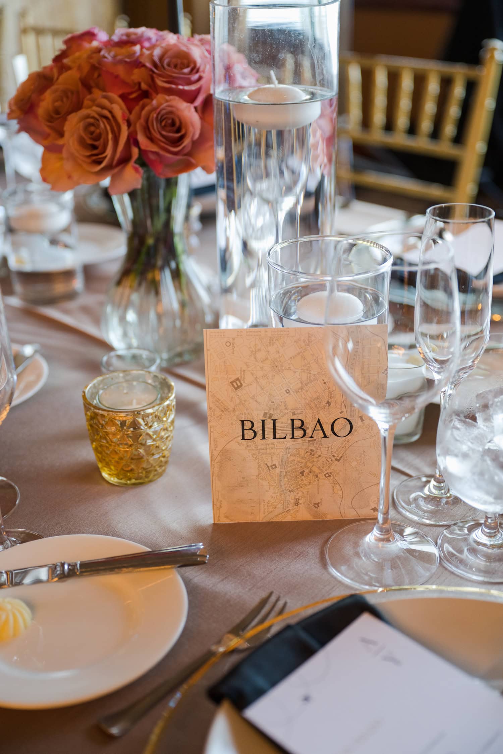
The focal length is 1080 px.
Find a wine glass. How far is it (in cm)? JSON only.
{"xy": [370, 393], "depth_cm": 66.7}
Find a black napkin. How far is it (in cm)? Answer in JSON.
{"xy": [286, 652], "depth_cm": 59.0}
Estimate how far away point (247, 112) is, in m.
0.830
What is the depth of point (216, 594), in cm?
67.6
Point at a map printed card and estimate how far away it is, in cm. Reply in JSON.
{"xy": [290, 426], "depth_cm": 72.4}
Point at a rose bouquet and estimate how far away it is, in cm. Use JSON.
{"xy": [120, 109], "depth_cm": 82.7}
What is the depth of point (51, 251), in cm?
110.5
